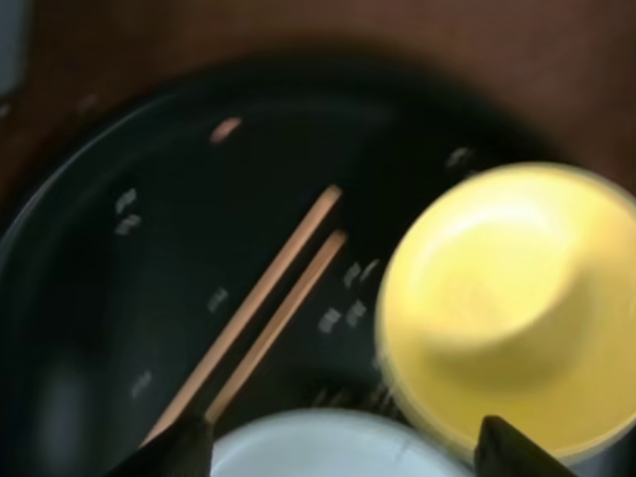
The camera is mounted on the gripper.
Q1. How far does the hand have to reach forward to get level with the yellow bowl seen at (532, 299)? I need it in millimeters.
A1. Roughly 127 millimeters ahead of the tips.

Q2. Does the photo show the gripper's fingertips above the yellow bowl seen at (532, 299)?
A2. No.

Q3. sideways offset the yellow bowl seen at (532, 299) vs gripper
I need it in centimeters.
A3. 9.0 centimeters to the right, more or less.

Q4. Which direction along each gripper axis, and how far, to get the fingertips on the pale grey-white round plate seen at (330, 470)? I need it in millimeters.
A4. Move 6 millimeters to the left, 128 millimeters down and 107 millimeters forward.

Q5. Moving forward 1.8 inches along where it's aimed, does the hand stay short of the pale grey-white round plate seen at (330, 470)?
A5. Yes.

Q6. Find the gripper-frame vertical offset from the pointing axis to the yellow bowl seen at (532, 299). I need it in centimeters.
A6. The TCP, moving up or down in the gripper frame to center on the yellow bowl seen at (532, 299), needs to go 3.8 centimeters down.

